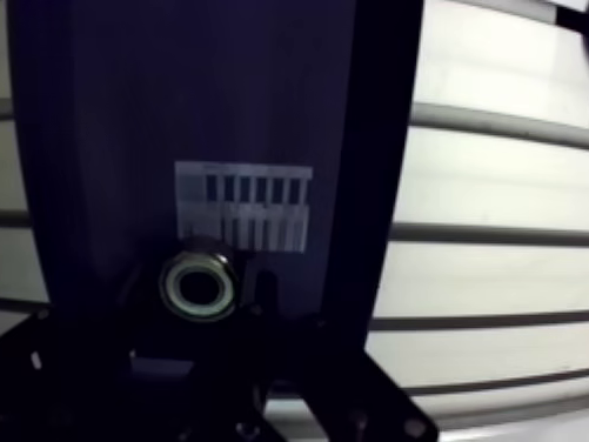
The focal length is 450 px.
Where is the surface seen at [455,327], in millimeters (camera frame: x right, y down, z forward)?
(82, 53, 214)

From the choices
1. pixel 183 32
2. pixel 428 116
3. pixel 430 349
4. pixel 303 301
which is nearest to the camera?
pixel 183 32

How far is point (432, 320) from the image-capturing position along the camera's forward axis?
213 millimetres

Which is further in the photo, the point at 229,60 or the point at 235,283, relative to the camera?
the point at 235,283

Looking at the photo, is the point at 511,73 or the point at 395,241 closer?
the point at 511,73

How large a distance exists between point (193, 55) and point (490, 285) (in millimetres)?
165

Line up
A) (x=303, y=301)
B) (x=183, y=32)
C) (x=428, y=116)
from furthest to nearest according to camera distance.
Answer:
(x=303, y=301) > (x=428, y=116) > (x=183, y=32)

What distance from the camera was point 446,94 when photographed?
15.9 centimetres

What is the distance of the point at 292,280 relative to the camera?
0.184 m

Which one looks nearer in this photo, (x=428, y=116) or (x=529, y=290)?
(x=428, y=116)

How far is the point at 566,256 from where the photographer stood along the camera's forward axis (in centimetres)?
19.7

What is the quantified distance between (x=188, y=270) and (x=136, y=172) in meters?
0.042

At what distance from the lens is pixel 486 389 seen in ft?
0.786

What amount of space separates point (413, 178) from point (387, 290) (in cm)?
5.4

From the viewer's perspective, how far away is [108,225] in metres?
0.168

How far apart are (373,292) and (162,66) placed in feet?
0.357

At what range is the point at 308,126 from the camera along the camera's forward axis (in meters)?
0.155

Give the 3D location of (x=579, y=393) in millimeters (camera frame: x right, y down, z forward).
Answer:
(200, 118, 252)

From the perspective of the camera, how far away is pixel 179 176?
0.161 m

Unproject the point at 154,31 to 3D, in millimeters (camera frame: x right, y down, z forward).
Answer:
(-47, -64, 137)

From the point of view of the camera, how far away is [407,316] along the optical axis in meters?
0.207

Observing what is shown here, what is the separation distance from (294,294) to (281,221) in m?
0.035

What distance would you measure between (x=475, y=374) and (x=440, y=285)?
0.239 ft
